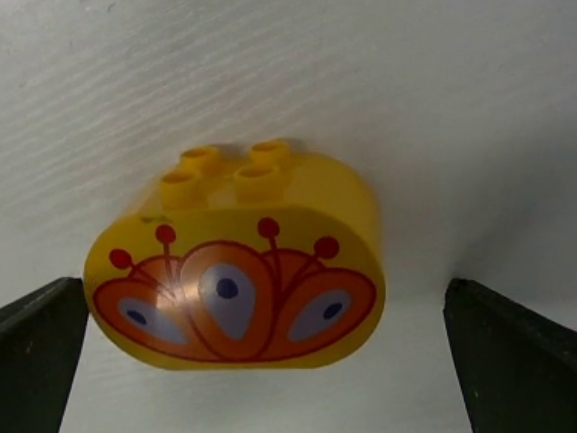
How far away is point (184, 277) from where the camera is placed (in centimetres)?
12.1

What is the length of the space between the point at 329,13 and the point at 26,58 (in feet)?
0.234

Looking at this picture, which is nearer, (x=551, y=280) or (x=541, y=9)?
(x=541, y=9)

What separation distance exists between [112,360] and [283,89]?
0.306 ft

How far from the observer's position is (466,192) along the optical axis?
0.461 ft

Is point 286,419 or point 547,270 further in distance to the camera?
point 286,419

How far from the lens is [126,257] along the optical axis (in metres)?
0.121

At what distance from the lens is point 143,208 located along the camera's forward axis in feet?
0.392

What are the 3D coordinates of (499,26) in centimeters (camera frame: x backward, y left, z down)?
(-12.5, -4.3, -3.9)

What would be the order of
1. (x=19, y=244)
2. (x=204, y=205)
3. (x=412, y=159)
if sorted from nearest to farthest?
1. (x=204, y=205)
2. (x=412, y=159)
3. (x=19, y=244)

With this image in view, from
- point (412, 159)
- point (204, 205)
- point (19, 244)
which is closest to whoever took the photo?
point (204, 205)

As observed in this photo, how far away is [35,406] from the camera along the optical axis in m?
0.117

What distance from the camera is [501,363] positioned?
0.376 feet

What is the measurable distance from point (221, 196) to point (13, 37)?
0.214 ft

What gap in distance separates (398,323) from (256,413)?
5.1 cm

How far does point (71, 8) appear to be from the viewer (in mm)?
132

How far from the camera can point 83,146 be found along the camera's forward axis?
0.478ft

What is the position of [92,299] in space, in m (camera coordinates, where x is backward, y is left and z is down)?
(-0.126, 0.042, 0.017)

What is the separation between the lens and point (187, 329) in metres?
0.126

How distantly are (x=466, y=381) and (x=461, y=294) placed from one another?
0.76 inches

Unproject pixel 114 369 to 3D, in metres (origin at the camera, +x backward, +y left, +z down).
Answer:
(-0.173, 0.051, 0.044)

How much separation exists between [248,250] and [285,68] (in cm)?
4.3
